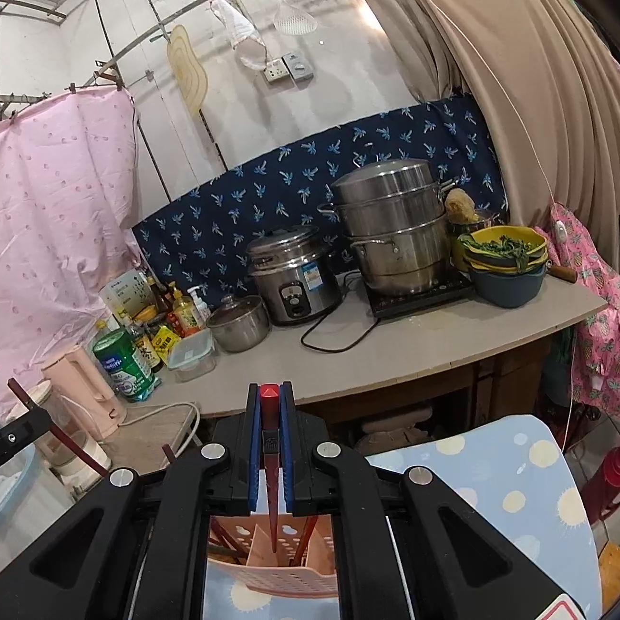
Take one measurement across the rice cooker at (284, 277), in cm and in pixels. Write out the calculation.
Actual size ≈ 22.3 cm
Edge pixels: (256, 285), (330, 265)
Apparent size = √((330 − 256)² + (285 − 265)²) = 77 px
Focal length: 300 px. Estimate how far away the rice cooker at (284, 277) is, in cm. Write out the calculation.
Distance = focal length × actual size ÷ apparent size = 300 × 22.3 ÷ 77 = 86.9 cm
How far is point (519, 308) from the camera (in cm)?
52.0
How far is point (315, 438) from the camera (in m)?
0.084
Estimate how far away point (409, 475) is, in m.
0.061
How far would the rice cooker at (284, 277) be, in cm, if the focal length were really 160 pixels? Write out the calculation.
Distance = focal length × actual size ÷ apparent size = 160 × 22.3 ÷ 77 = 46.3 cm
